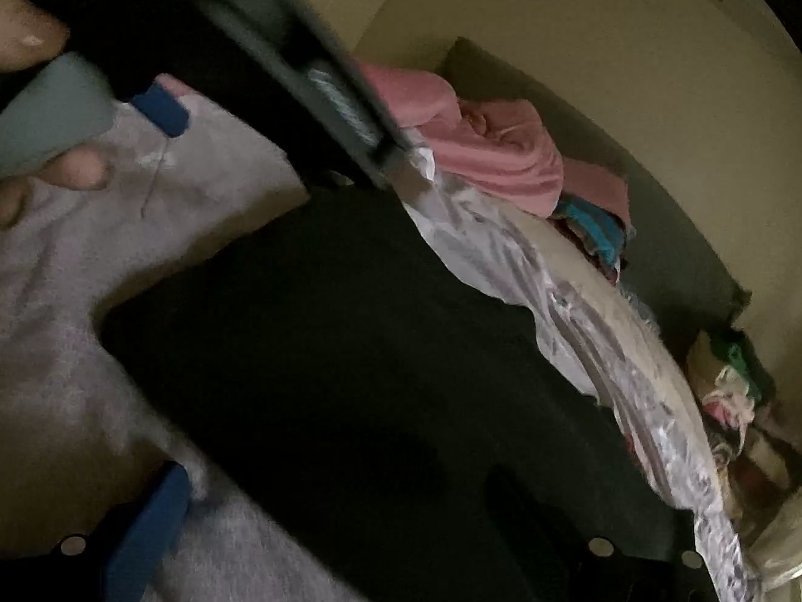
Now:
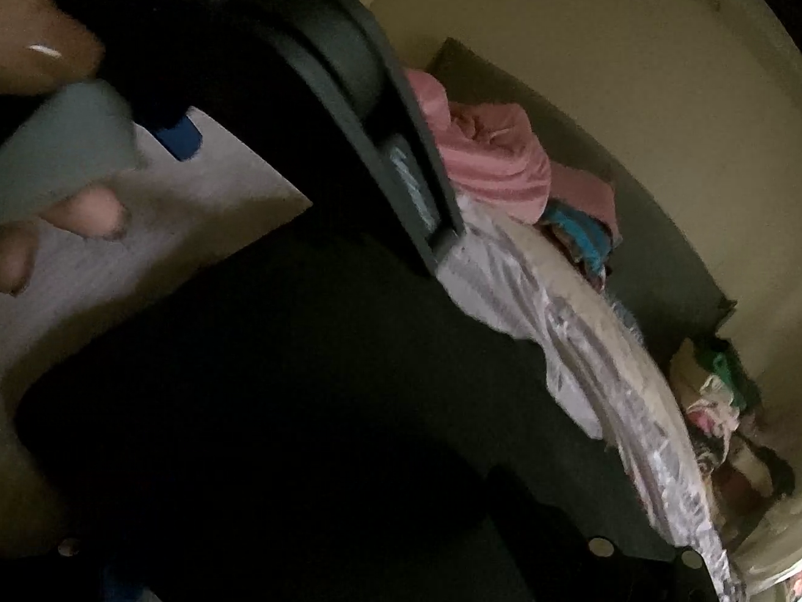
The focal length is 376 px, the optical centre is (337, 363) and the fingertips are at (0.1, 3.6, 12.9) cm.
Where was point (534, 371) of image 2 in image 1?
[526, 337]
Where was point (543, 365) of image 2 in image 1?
[533, 330]
